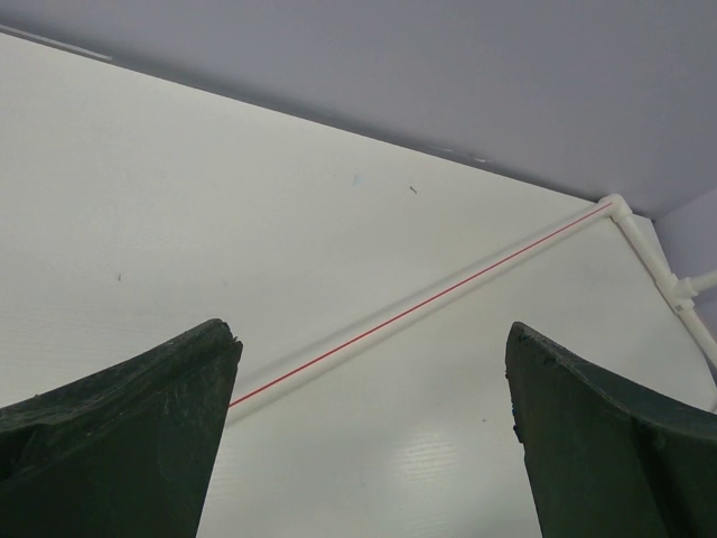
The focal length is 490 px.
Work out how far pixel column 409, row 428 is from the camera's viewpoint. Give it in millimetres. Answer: 492 millimetres.
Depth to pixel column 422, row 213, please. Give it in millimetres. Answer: 641 millimetres.
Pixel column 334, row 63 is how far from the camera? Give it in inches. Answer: 22.3 inches.
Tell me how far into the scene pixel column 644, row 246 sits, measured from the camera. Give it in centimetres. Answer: 83.7 centimetres.
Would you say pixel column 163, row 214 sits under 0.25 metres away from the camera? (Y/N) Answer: N.
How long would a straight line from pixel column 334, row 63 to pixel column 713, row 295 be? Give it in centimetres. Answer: 79.8 centimetres.
